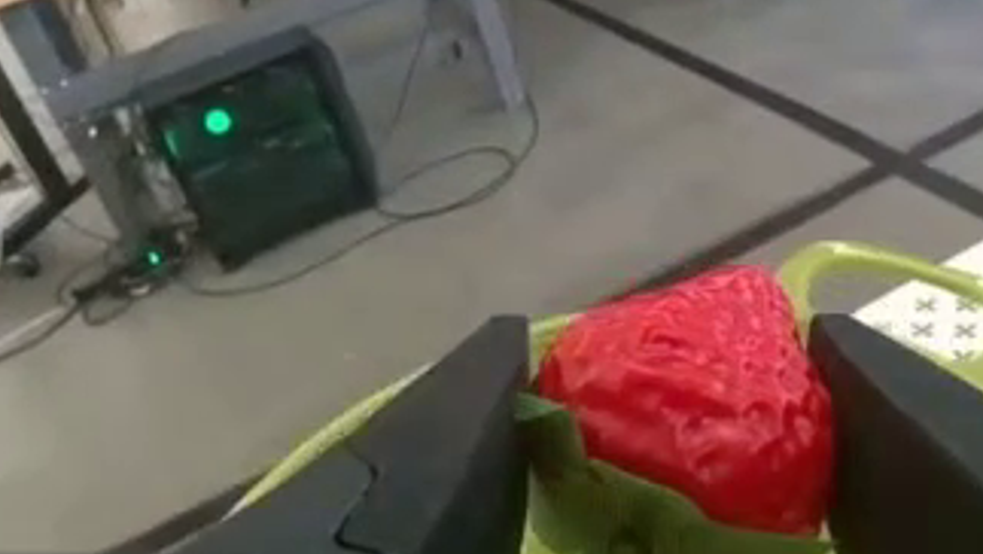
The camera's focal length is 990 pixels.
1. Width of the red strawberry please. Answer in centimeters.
2.3
